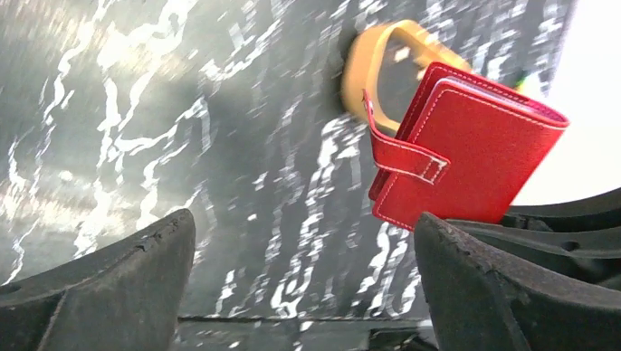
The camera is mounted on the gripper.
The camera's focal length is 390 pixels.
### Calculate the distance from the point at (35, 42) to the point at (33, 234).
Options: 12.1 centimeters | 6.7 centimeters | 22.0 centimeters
12.1 centimeters

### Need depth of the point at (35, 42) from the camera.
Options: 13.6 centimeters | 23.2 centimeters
23.2 centimeters

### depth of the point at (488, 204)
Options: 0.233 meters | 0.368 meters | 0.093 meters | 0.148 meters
0.233 meters

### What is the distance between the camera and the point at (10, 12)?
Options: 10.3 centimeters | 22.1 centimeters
22.1 centimeters

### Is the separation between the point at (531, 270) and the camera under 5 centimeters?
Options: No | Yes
No

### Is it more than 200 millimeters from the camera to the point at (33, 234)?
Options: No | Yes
Yes

